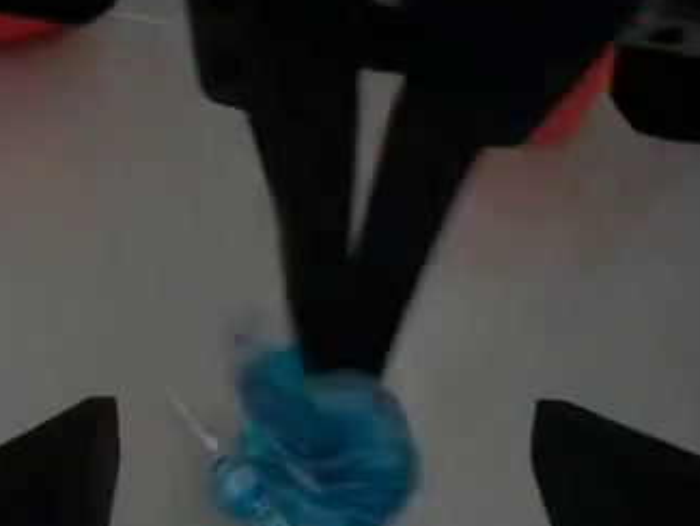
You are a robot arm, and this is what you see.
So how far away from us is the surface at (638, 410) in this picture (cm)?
37.8 centimeters or so.
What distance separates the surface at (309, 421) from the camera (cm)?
I'd say 11.4 centimeters.
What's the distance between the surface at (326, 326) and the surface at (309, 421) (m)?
That's roughly 0.016 meters.
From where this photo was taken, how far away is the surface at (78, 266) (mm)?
351 millimeters or so.
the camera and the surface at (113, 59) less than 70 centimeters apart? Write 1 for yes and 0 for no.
1
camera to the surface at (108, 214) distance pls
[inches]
14.9 inches, roughly.
